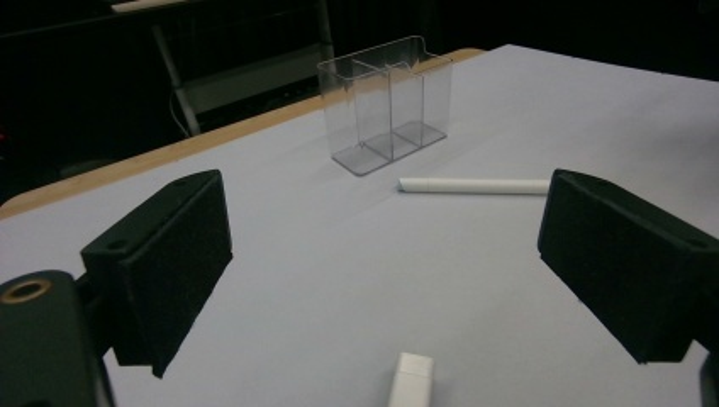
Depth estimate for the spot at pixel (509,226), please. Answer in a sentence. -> The spot at pixel (509,226) is at a depth of 29.6 cm.
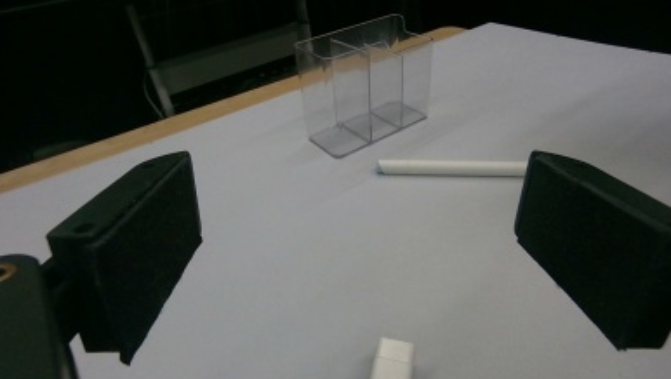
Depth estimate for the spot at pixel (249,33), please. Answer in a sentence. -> The spot at pixel (249,33) is at a depth of 200.3 cm.
